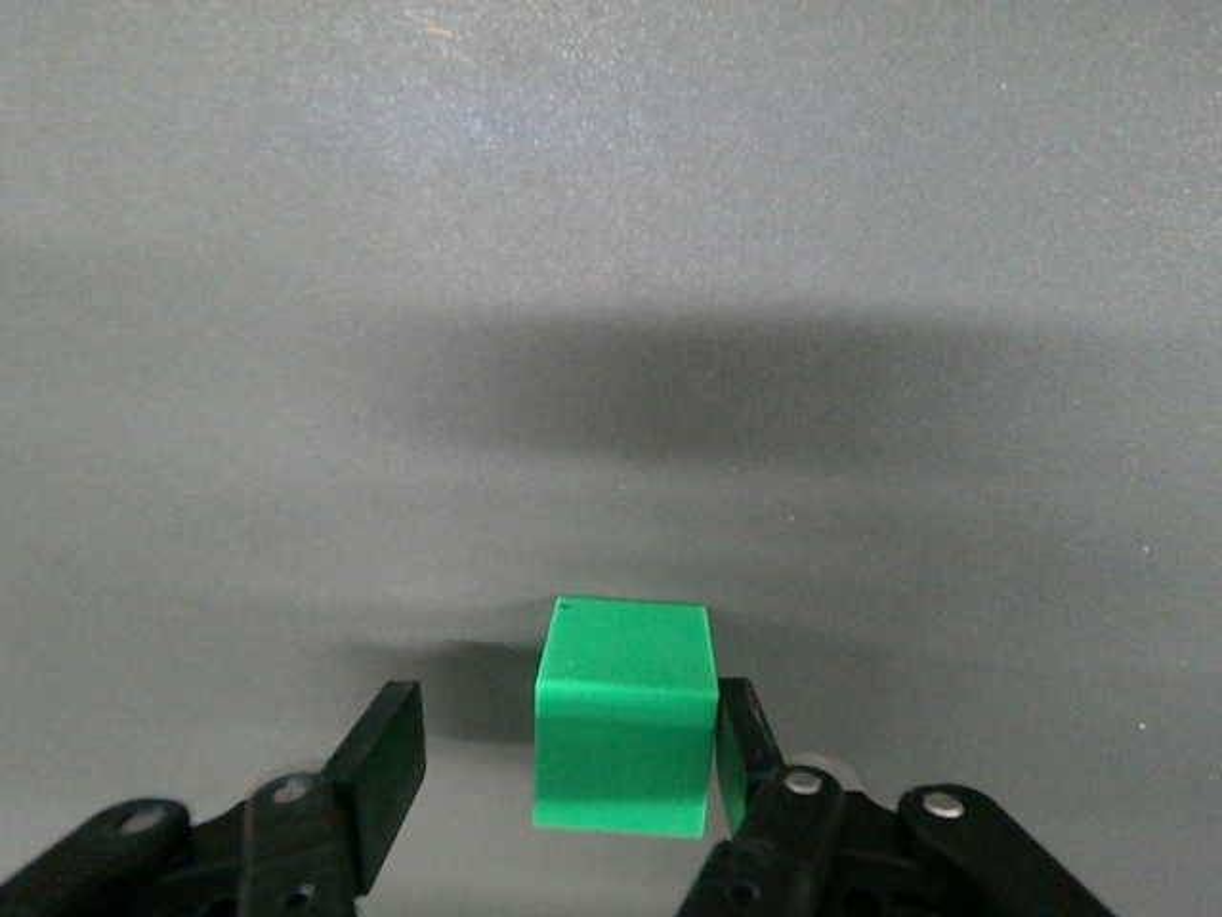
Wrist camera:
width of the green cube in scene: 34 mm
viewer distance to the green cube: 139 mm
